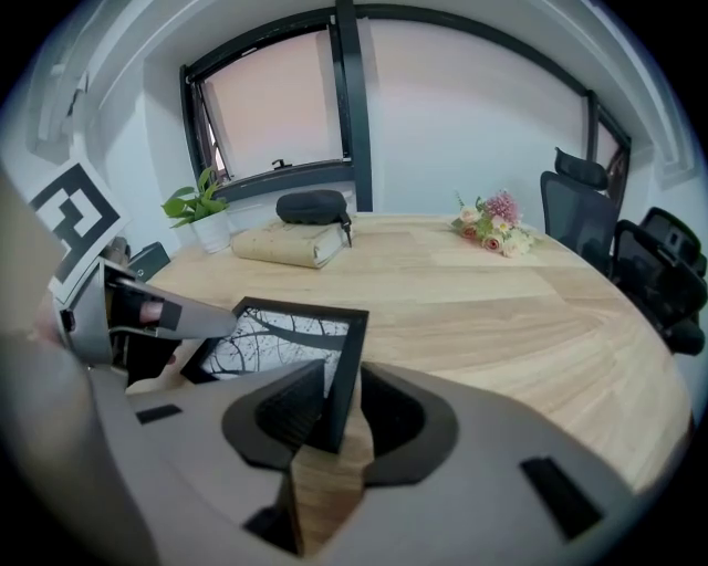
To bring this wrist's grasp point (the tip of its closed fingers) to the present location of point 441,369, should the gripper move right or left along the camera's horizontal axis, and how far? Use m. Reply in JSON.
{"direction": "right", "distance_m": 0.080}

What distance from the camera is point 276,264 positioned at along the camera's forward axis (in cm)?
27.7

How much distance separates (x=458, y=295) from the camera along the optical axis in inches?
6.85

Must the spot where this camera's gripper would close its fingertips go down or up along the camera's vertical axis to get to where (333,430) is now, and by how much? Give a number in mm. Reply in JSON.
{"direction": "down", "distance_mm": 50}

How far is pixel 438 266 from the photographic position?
0.225 meters

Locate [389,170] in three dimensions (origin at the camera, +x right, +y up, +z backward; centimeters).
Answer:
(20.9, 55.4, -72.6)

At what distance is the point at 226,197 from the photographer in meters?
0.783

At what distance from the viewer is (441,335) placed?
0.445 feet

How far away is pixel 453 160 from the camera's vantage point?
2.134 feet

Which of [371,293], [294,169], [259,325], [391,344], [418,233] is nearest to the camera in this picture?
[391,344]

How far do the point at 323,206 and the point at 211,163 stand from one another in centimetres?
104.5

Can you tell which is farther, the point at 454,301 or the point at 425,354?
the point at 454,301

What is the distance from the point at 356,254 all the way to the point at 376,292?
10.4 centimetres

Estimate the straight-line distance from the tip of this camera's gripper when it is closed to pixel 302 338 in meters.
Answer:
0.041

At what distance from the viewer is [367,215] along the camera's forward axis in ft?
1.652

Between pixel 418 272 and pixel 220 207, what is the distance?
47.5 centimetres

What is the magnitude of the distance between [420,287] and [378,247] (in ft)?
0.421

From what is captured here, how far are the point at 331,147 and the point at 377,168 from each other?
0.286 meters

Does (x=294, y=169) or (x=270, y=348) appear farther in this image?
(x=294, y=169)

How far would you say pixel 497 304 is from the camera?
15.3cm

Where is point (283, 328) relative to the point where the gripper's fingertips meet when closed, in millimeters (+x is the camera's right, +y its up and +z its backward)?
(-54, 9, -45)

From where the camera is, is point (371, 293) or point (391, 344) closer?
point (391, 344)

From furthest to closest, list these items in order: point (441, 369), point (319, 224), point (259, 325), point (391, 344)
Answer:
point (319, 224)
point (259, 325)
point (391, 344)
point (441, 369)

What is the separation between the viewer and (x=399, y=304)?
0.570 ft

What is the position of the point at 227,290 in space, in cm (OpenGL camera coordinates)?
(-18.9, -1.2, -23.0)

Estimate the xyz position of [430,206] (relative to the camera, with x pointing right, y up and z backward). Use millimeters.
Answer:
(451, 415, -808)

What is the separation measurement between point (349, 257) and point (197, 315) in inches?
8.64
